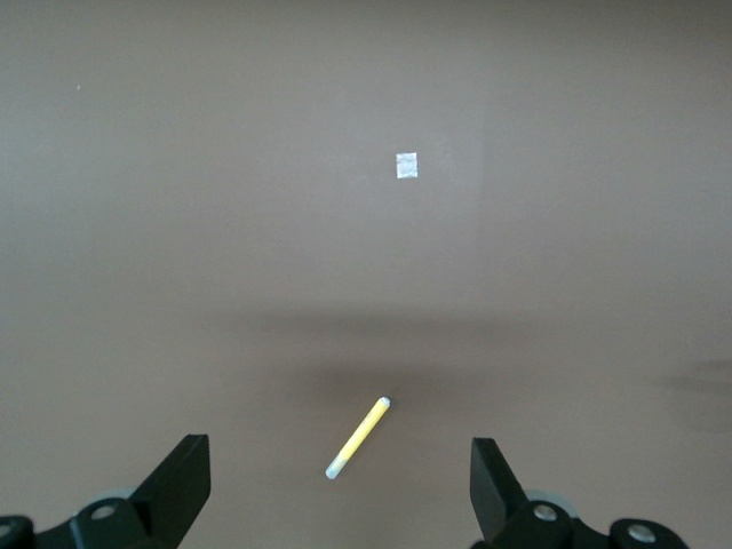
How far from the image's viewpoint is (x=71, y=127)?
0.558 m

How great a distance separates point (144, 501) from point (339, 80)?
1.681 ft

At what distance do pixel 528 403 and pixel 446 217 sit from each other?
258 mm

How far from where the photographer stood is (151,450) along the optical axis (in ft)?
1.984

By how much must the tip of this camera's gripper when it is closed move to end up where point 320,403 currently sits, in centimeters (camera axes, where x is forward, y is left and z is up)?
(41.6, 5.4, -10.0)

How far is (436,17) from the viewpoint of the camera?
0.515 m

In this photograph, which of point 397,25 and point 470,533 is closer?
point 397,25

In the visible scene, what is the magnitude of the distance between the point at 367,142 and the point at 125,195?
318 millimetres

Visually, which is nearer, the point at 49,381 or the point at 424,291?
the point at 424,291

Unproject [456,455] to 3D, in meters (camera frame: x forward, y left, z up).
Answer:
(0.577, -0.114, -0.230)

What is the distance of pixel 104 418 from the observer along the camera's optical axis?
1.980 ft

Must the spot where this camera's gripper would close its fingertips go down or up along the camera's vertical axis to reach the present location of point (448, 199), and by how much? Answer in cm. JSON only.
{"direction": "up", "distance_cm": 15.9}

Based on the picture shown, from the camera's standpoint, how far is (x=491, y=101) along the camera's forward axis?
1.714 feet

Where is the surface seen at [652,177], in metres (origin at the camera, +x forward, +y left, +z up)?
(0.521, -0.335, 0.120)

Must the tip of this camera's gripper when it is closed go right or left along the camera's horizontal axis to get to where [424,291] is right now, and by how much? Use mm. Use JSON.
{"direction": "right", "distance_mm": 79}

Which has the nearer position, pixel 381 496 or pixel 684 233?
pixel 684 233

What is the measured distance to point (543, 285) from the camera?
1.784 ft

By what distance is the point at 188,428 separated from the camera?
23.52 inches

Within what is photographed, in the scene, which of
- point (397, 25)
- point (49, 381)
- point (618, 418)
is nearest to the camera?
point (397, 25)

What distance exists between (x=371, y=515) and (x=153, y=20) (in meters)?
0.691

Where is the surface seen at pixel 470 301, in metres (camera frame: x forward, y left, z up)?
(0.552, -0.126, -0.027)

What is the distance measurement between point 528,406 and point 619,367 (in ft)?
0.398

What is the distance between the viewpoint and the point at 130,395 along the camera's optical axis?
23.50 inches

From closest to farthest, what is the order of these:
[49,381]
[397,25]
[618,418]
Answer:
[397,25]
[618,418]
[49,381]

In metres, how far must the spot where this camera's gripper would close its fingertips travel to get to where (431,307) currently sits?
0.402

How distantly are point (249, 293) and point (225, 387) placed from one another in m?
0.132

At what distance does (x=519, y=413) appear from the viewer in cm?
56.5
